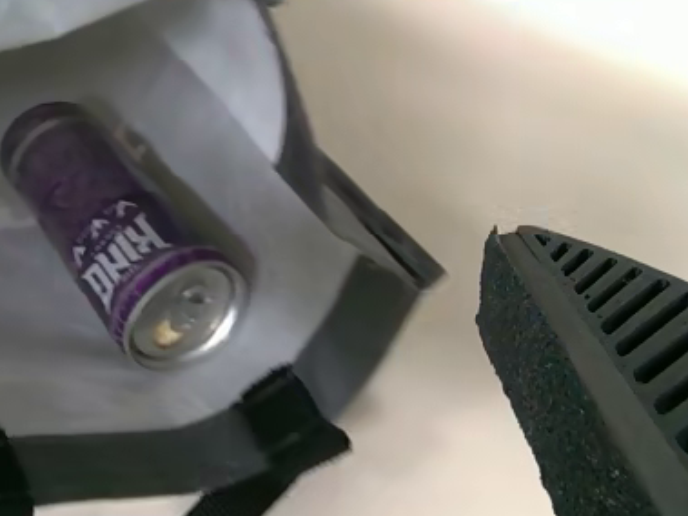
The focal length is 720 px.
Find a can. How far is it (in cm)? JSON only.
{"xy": [167, 295], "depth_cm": 28.4}
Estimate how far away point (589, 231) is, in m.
0.331
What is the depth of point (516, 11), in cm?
40.9
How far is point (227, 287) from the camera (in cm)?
29.9
